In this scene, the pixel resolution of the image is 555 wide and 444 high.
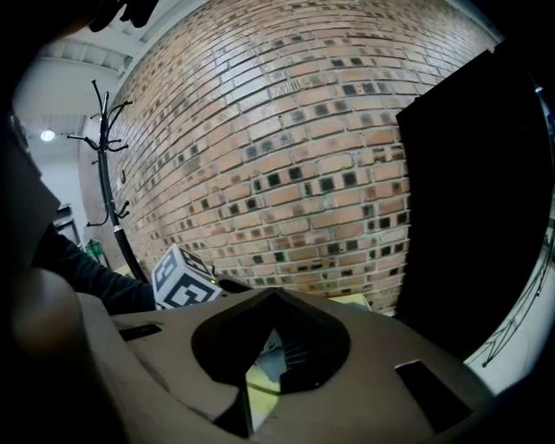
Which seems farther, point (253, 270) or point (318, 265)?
point (253, 270)

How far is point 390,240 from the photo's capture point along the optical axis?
0.420m

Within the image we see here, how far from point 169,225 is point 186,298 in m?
0.753

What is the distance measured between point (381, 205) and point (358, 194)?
0.099 metres

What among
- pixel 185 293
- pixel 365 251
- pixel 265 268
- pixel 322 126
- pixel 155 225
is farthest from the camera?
pixel 155 225

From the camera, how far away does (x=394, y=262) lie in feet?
1.433

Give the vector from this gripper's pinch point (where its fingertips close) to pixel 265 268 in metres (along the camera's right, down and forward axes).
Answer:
(-0.043, 0.177, 0.476)

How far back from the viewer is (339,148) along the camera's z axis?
382mm

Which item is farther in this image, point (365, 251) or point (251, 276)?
point (251, 276)

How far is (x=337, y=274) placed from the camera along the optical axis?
51.1cm

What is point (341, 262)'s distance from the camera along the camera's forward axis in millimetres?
492

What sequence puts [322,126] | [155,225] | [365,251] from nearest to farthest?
[322,126] → [365,251] → [155,225]

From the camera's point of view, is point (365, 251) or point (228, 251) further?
point (228, 251)

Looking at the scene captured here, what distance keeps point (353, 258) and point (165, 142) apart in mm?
1075

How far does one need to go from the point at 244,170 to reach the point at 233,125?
187 mm

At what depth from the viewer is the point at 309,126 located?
38.1cm

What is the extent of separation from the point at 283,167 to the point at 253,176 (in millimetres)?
115

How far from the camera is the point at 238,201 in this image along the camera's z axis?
1.688ft

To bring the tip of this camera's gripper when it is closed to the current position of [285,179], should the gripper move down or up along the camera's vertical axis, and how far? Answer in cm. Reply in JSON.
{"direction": "up", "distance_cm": 19.5}

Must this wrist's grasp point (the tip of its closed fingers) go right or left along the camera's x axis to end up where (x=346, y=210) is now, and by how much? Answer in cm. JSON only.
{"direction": "right", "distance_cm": 25.7}

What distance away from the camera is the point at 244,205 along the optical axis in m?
0.515

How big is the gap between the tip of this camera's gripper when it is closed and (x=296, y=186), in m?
0.389

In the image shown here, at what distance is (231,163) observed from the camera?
0.475 metres

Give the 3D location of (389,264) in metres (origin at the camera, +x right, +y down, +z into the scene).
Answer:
(0.491, 0.199, 0.445)

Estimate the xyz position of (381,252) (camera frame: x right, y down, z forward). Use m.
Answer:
(0.427, 0.138, 0.442)

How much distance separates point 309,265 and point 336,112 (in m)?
0.593

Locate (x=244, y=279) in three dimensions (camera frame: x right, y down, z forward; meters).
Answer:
(-0.170, 0.318, 0.637)
